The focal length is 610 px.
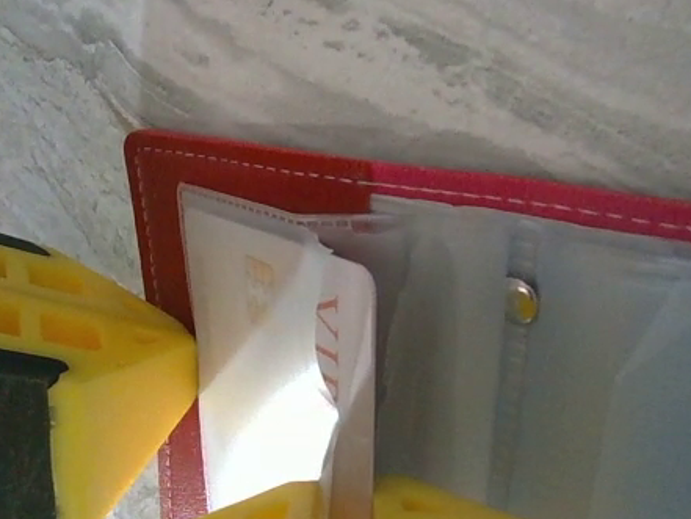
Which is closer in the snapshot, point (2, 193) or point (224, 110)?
point (224, 110)

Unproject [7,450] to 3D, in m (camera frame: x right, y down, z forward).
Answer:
(-0.050, 0.028, 0.087)

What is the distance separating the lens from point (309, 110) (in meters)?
0.10

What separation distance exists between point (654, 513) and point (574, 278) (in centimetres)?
3.3

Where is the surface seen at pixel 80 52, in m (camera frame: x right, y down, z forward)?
(-0.054, -0.042, 0.124)

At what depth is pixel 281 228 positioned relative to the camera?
0.330 ft

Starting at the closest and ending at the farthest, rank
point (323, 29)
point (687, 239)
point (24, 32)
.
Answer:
point (687, 239) → point (323, 29) → point (24, 32)

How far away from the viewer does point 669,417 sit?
0.07 m

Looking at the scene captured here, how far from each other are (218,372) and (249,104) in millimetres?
52

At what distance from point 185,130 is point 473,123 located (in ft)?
0.19

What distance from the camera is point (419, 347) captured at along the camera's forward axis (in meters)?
0.09

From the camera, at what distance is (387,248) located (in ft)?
0.30

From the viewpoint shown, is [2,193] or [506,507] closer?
[506,507]

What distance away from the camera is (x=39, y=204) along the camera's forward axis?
0.493ft

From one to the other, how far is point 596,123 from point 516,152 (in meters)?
0.01

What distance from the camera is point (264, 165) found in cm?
10.1

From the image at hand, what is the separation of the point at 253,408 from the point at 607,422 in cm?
6.4

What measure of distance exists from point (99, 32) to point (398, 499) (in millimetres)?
101

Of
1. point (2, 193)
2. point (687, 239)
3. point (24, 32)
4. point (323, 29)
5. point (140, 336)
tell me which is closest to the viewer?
point (687, 239)

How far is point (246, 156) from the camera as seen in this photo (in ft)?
0.34

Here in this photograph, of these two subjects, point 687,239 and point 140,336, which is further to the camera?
point 140,336

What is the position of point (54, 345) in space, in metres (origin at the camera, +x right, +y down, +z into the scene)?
(-0.046, 0.014, 0.095)

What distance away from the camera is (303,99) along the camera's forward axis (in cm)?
9.6
